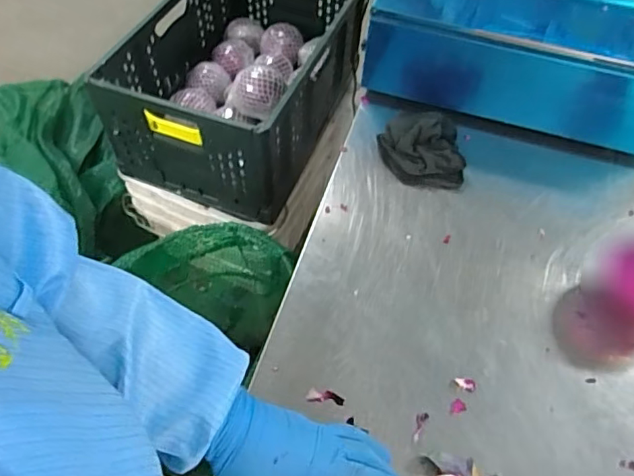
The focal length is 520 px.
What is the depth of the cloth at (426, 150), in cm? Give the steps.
Opposite edges: (380, 157), (464, 157)
Actual size ≈ 13.4 cm
Apparent size = 464 - 380 = 84 px
Depth = focal length × actual size / apparent size = 520 × 13.4 / 84 = 83.0 cm
